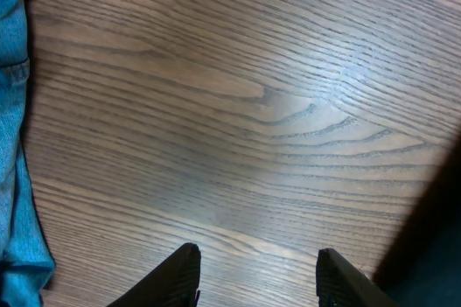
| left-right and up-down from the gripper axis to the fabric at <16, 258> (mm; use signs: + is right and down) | [-206, +109] |
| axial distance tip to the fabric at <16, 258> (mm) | 105 |
